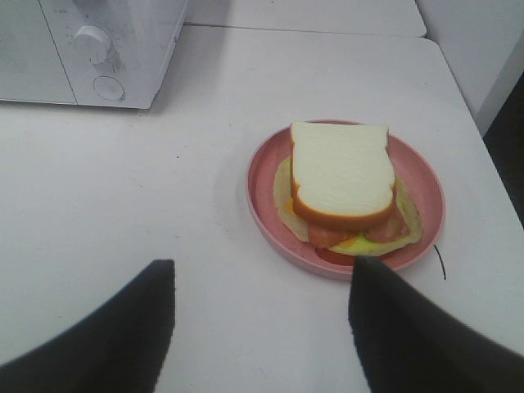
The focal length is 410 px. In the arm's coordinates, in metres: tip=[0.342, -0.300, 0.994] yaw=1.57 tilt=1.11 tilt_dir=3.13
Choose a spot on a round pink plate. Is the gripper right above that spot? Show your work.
Round pink plate: pixel (262, 175)
Spot straight below the gripper: below the picture
Error right in the picture ≈ 0.015 m
Error up in the picture ≈ 0.251 m
Picture right, in the arm's axes = (cos(yaw), sin(yaw)) = (cos(1.57), sin(1.57)) = (0.001, 1.000)
Picture up, in the arm's axes = (-sin(yaw), cos(yaw)) = (-1.000, 0.001)
Move = error right × picture right + error up × picture up = 0.015 × (0.001, 1.000) + 0.251 × (-1.000, 0.001) = (-0.251, 0.015) m
Target = tip + move = (0.342, -0.300) + (-0.251, 0.015) = (0.091, -0.285) m
Length of the move = √((-0.251)² + 0.015²) = 0.251 m
Lined up (within 0.02 m)? 0.251 ≥ 0.02, so no
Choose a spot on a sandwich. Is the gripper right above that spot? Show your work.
Sandwich: pixel (341, 179)
Spot straight below the gripper: below the picture
Error right in the picture ≈ 0.090 m
Error up in the picture ≈ 0.214 m
Picture right, in the arm's axes = (cos(yaw), sin(yaw)) = (cos(1.57), sin(1.57)) = (0.001, 1.000)
Picture up, in the arm's axes = (-sin(yaw), cos(yaw)) = (-1.000, 0.001)
Move = error right × picture right + error up × picture up = 0.090 × (0.001, 1.000) + 0.214 × (-1.000, 0.001) = (-0.214, 0.090) m
Target = tip + move = (0.342, -0.300) + (-0.214, 0.090) = (0.128, -0.210) m
Length of the move = √((-0.214)² + 0.090²) = 0.232 m
Lined up (within 0.02 m)? 0.232 ≥ 0.02, so no
